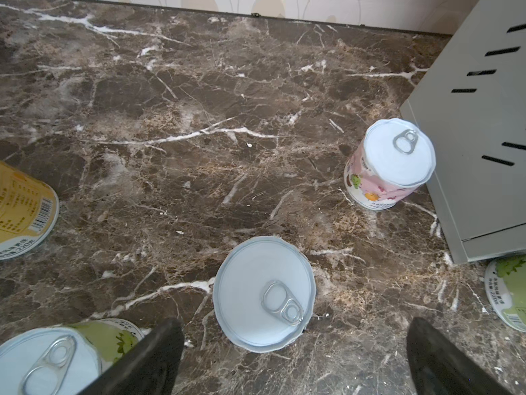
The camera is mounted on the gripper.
A grasp on the pink can requires a jaw opening of about 66 millimetres.
The depth at the pink can is 221 millimetres.
